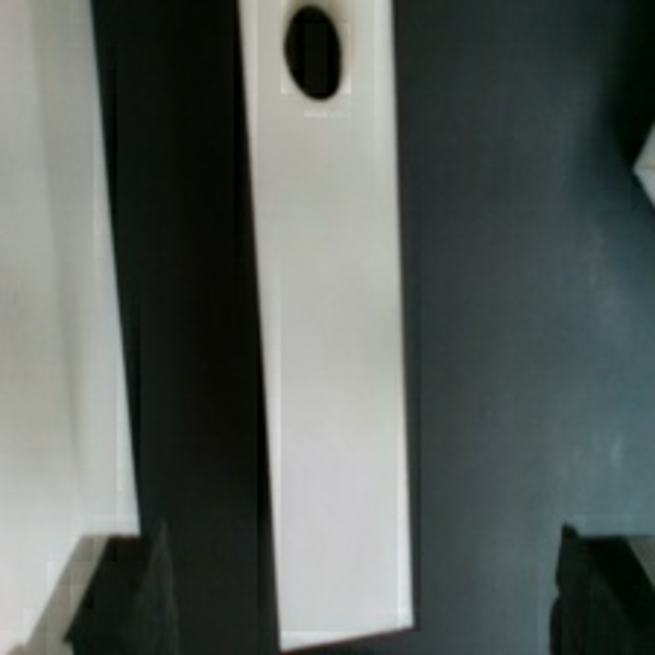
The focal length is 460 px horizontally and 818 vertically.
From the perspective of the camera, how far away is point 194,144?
121 mm

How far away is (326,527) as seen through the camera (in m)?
0.10

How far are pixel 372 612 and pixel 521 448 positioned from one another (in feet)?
0.19

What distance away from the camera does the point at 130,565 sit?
0.07 m

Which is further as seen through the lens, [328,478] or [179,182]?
[179,182]

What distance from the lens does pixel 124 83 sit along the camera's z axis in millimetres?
118

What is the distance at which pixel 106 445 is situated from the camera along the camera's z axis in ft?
0.38

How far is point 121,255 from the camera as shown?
4.81 inches

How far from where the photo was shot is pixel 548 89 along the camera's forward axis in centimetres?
12.6

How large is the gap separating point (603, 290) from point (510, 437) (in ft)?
0.12

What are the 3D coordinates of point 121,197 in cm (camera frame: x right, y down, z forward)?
(-5.5, -1.8, 12.1)

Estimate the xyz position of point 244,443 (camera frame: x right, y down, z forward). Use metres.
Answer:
(-0.025, 0.019, 0.130)

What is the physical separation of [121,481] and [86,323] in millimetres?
28

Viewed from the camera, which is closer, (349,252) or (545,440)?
(349,252)

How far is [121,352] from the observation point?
124 millimetres

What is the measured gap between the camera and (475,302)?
0.429 ft

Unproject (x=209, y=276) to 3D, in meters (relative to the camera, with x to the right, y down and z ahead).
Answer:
(-0.033, -0.007, 0.125)

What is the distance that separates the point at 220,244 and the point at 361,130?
0.05 m

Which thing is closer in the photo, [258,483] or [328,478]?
[328,478]

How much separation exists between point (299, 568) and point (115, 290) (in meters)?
0.07
